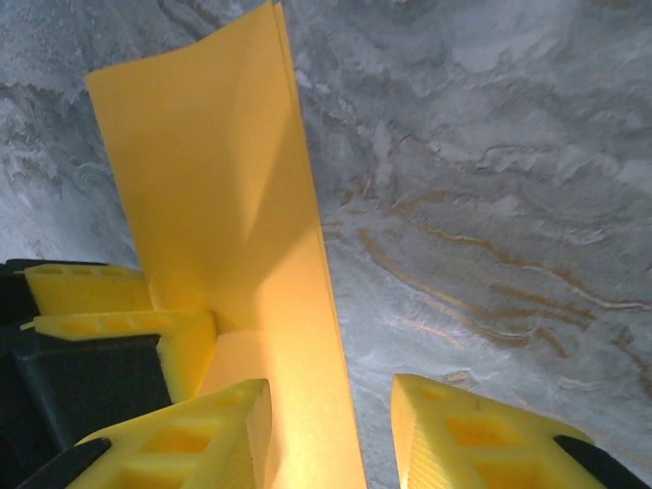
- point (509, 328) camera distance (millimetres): 99
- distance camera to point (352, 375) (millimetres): 137
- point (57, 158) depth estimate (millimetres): 235
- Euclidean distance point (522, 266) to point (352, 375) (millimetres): 69
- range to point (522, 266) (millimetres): 94
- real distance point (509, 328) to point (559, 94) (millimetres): 55
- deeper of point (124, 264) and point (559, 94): point (124, 264)
